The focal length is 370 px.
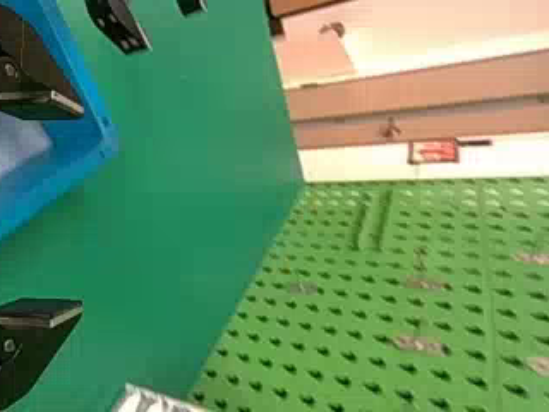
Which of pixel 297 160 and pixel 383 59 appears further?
pixel 383 59

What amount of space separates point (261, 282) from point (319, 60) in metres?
2.192

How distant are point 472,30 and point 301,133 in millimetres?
1242

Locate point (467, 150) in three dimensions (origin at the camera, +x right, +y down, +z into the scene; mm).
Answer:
(716, -208, 1441)

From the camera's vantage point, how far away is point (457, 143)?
1494mm

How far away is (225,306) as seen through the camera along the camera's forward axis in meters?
0.806

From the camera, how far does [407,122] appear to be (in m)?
1.817

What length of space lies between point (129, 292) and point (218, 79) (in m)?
0.468

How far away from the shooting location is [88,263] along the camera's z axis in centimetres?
49.1

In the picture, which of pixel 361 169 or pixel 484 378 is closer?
pixel 484 378

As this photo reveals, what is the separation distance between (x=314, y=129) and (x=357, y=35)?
1.008 m

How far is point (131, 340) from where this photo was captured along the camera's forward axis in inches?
22.10

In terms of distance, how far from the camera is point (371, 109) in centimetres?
209.7

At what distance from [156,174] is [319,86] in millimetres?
2019

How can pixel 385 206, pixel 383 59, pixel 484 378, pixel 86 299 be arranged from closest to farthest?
pixel 86 299, pixel 484 378, pixel 385 206, pixel 383 59

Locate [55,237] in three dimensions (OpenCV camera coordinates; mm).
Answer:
(-278, 40, 447)

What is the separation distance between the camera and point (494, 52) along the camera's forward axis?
2.211 metres

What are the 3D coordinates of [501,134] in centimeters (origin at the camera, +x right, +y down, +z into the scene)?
(94.0, -29.6, 161.3)

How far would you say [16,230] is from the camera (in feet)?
1.324

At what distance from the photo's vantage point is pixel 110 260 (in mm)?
525

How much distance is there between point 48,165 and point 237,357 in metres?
0.529

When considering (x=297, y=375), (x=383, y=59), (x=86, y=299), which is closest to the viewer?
(x=86, y=299)

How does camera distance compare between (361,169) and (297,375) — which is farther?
(361,169)
